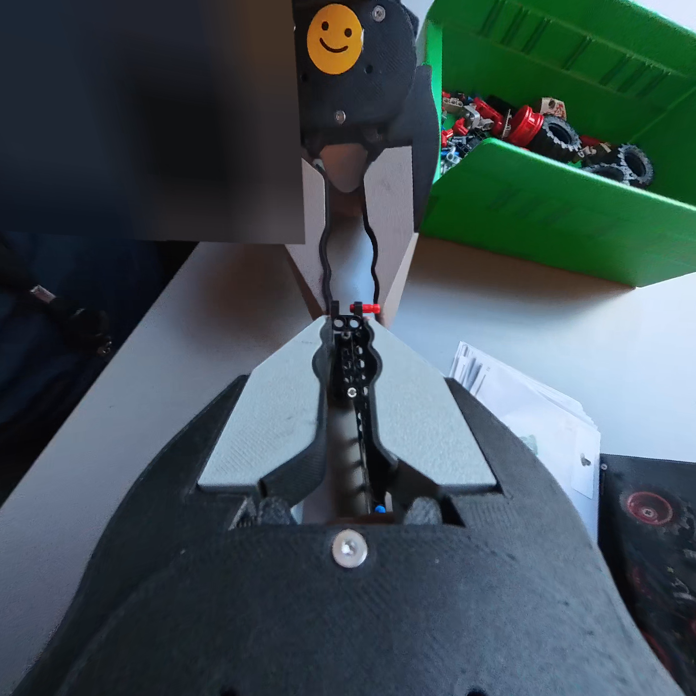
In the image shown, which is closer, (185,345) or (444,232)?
(185,345)

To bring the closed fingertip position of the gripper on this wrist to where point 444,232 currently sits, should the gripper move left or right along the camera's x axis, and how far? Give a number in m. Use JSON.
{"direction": "right", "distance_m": 0.086}

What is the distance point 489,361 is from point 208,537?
24.6cm

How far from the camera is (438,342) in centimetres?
24.4

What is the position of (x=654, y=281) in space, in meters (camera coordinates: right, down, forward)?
(0.312, -0.068, 0.298)

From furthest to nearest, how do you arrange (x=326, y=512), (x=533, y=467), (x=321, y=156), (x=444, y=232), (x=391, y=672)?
(x=444, y=232), (x=326, y=512), (x=321, y=156), (x=533, y=467), (x=391, y=672)

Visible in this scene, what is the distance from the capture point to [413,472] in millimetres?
66

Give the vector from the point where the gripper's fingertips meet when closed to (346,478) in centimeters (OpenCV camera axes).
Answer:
(0.0, 10.4, 4.8)

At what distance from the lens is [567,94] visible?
310 mm

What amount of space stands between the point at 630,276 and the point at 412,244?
28.5 centimetres

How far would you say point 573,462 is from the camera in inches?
9.23

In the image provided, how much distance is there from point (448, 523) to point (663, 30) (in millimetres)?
457

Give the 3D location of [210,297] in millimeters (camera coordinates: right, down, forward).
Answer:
(-99, -36, 210)

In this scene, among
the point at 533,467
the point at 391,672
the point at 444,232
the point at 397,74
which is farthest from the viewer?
the point at 444,232

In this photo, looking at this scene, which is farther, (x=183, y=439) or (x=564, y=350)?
(x=564, y=350)

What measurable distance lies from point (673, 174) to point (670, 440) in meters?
0.273

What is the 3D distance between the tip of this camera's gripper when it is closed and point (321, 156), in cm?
10.1

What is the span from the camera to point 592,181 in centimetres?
18.2

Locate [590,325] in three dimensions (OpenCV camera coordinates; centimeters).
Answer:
(24.0, -2.2, 28.9)

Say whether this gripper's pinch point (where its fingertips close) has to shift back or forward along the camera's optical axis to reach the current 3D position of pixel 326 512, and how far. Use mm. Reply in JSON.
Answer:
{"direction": "forward", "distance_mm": 40}

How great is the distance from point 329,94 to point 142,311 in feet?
0.854

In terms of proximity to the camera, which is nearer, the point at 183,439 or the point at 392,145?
the point at 183,439

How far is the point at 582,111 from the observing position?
0.325 m

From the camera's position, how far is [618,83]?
299 millimetres

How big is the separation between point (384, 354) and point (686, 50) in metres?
0.441

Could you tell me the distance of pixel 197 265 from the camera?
21.4 cm

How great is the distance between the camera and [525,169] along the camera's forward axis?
0.180m
